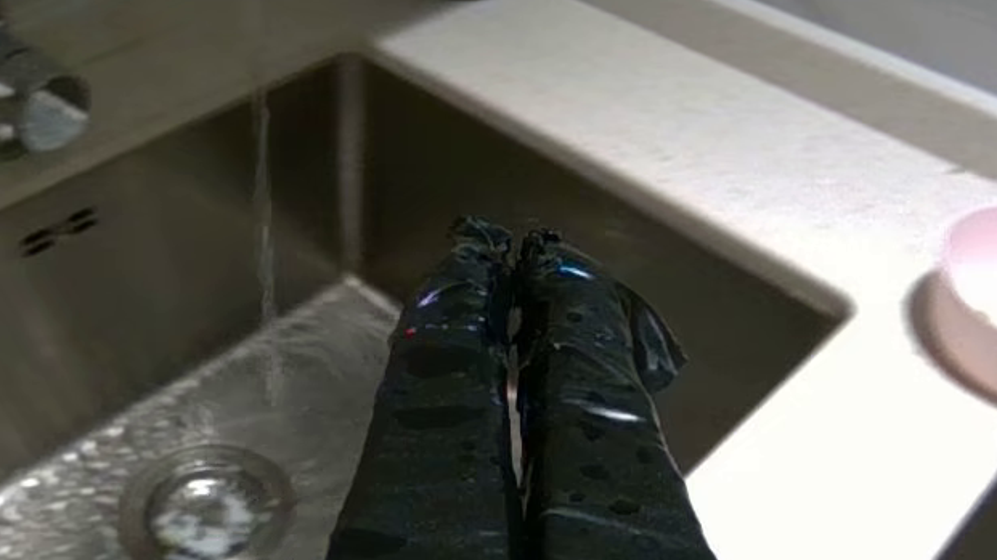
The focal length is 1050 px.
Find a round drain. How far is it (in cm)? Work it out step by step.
Location: (211, 496)
Edge pixels: (122, 513), (289, 513)
Size in the image = 289 - 122 = 167 px
Real size: about 11.2 cm
Distance = focal length * real size / size in the image = 1050 * 11.2 / 167 = 70.4 cm
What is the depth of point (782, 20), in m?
0.69
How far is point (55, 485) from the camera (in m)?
0.72
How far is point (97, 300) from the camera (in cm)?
69.4
